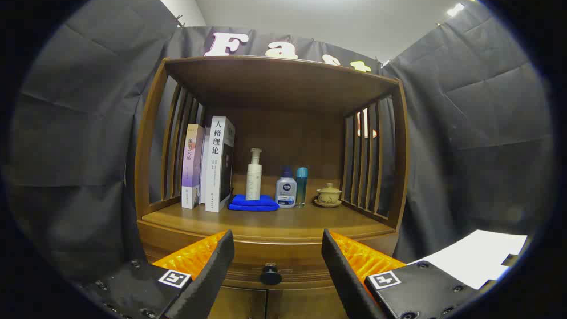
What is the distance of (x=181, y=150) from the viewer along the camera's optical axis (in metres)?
0.454

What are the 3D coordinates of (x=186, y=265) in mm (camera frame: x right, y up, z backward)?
(-58, -72, -83)

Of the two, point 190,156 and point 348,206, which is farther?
point 348,206

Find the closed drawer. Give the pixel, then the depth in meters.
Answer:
(271,266), 0.276 meters

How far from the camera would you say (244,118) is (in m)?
0.652

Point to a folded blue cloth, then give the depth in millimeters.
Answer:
(253, 204), 476 millimeters

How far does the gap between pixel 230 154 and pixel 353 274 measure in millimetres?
526

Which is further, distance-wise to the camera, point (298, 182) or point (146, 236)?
point (298, 182)

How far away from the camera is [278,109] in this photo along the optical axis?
2.147 ft

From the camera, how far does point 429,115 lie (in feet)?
2.843

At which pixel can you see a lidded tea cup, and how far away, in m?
[328,195], 0.562 m

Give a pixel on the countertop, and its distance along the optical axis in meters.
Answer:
(279, 222), 0.388 meters

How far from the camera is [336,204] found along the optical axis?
55.2 cm

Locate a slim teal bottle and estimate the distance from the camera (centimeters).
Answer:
(302, 185), 56.5 centimeters

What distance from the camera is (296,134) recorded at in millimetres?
670

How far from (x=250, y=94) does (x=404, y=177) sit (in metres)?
0.474

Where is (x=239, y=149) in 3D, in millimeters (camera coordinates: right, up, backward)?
(-154, 39, -645)

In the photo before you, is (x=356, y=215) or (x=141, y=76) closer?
(x=356, y=215)

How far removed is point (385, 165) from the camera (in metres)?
1.008

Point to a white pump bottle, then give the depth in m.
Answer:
(254, 174), 0.550 m

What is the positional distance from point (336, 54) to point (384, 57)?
47.1cm

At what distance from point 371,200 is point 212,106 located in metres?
0.643

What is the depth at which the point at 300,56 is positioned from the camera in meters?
1.004
